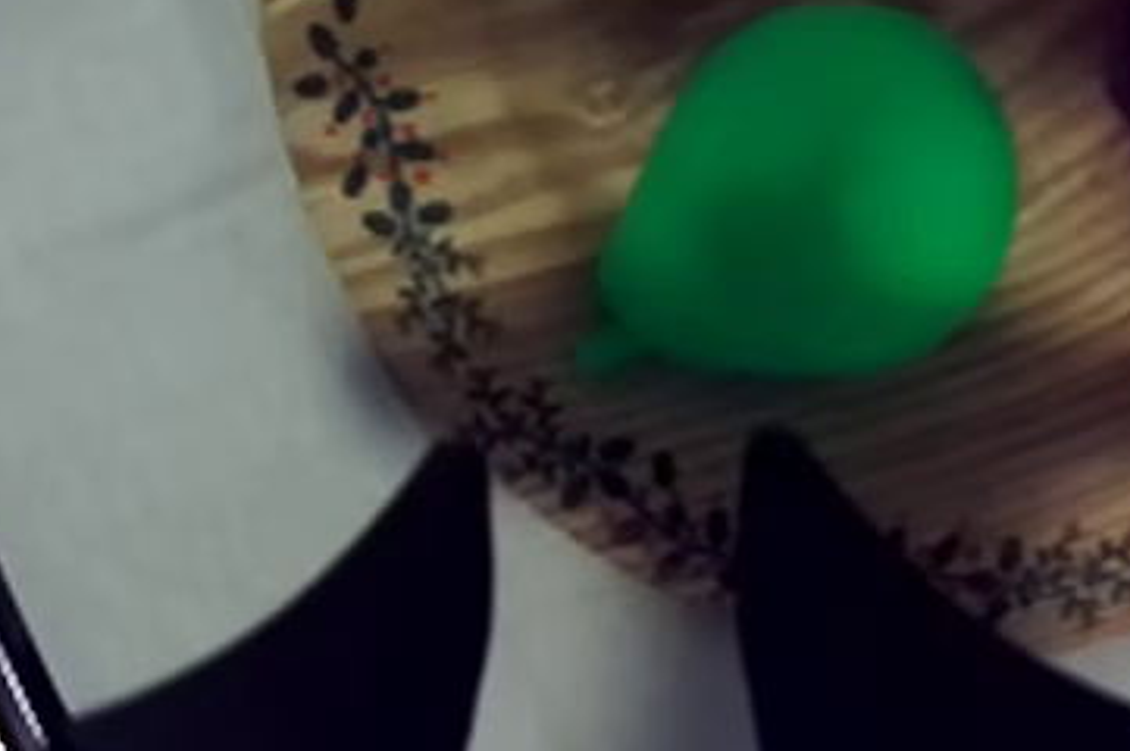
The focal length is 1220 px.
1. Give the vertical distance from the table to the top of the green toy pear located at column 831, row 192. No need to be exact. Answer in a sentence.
Measured up from the table, the highest point of the green toy pear located at column 831, row 192 is at 6 cm.
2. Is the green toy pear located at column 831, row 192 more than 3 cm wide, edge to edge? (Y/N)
Y
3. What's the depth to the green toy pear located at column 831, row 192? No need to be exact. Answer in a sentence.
Seen from the camera, the green toy pear located at column 831, row 192 lies at a depth of 19 cm.
